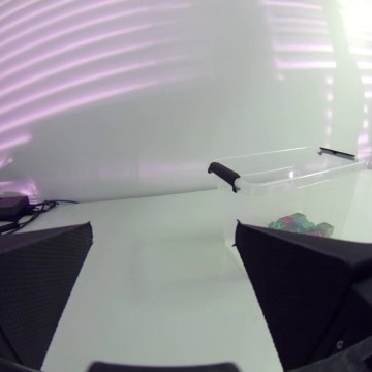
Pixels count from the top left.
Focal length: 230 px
Operator: Estimate how far the spot at pixel <159, 36> lies from the container seen at <295, 170> in the physical scene. (in m) Digits only.
Robot: 0.589
Operator: Estimate how far the spot at pixel <319, 13> lies from the spot at pixel <56, 60> in the physical scene. (in m) Digits only.
Robot: 1.076
Operator: Estimate how far the spot at pixel <145, 245> lies from the spot at pixel <8, 29> in the physical scene. (in m) Digits only.
Robot: 0.941
Operator: Estimate how far the spot at pixel <45, 270> lies from the spot at pixel <54, 123> in the physical scene. (in m) Digits only.
Robot: 0.801
Operator: As seen in the photo, which lies farther from the camera: the container seen at <295, 170> or the spot at pixel <319, 13>?
Robot: spot at pixel <319, 13>
Operator: What's the camera depth reading for the spot at pixel <54, 123>, in m? Digits only.
Robot: 0.705
Operator: How far off is the spot at pixel <145, 245> from whoever took this picture, in m? Digits only.
Robot: 0.508
